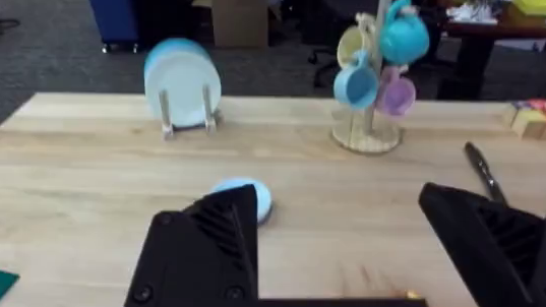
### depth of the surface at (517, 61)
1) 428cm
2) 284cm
2) 284cm

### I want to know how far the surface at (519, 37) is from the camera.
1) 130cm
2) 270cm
1) 130cm

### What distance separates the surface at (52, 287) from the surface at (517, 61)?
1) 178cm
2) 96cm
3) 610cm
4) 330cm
4) 330cm

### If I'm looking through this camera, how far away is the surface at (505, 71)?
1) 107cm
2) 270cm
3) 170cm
2) 270cm

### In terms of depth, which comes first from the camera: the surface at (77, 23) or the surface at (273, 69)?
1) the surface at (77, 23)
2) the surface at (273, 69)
2) the surface at (273, 69)

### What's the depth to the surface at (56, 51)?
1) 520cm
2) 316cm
2) 316cm

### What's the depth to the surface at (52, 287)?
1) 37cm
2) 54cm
1) 37cm

